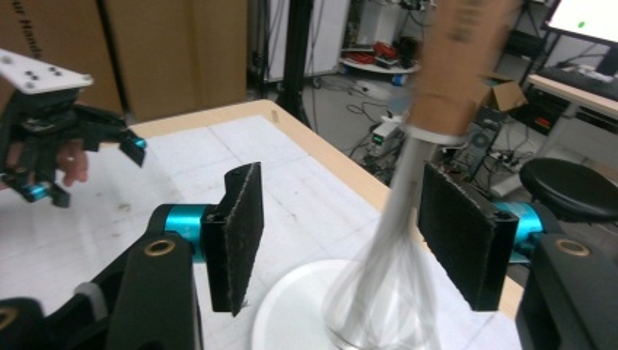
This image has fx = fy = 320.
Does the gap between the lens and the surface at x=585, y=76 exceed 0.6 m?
yes
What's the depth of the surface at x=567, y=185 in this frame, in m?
1.014 m
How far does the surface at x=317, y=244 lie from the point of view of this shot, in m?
0.451 m
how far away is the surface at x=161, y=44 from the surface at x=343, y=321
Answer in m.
1.784 m
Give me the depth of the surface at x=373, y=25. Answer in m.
2.945 m
